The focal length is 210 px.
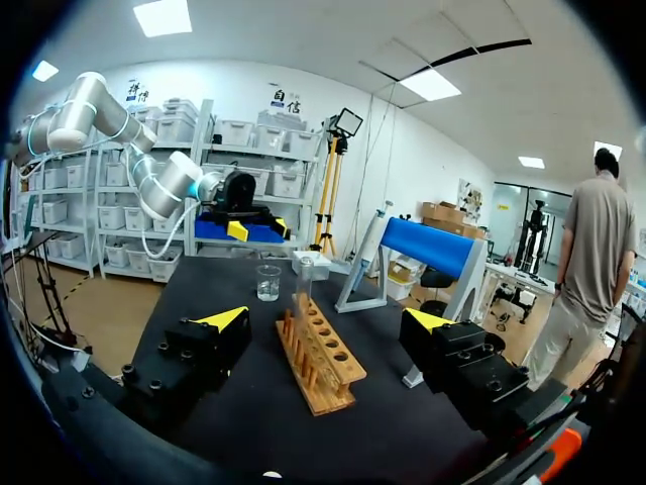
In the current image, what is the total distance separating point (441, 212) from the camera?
3132 millimetres

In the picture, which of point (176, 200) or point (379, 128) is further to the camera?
point (379, 128)

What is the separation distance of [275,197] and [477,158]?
481.7cm

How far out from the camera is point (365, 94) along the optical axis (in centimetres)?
252.7

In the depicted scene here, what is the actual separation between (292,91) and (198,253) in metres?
2.16

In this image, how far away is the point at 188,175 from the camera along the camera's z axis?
425 millimetres

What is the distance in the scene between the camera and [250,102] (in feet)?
6.58

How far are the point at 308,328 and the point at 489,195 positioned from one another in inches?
240.94

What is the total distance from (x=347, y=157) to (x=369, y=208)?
2.621 ft

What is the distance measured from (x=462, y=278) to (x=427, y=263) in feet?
0.27

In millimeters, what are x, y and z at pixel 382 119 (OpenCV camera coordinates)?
(801, -1707, 2723)

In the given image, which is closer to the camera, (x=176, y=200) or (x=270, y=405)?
(x=270, y=405)

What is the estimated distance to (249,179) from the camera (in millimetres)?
417

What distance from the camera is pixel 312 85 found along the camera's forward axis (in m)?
2.22

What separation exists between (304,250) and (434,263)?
1.85 meters

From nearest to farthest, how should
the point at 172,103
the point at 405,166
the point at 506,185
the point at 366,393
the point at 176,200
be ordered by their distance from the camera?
the point at 366,393
the point at 176,200
the point at 172,103
the point at 405,166
the point at 506,185

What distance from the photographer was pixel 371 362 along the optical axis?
1.181 ft

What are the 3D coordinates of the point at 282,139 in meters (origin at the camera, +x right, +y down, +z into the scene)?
(-0.425, -0.902, 1.826)

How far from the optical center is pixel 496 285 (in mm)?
1683

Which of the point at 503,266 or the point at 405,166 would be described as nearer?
the point at 503,266

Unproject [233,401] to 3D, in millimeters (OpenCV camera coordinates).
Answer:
(-139, 245, 220)

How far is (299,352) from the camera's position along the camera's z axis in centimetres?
30.8

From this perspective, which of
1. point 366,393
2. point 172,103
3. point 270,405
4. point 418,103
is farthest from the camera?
point 418,103
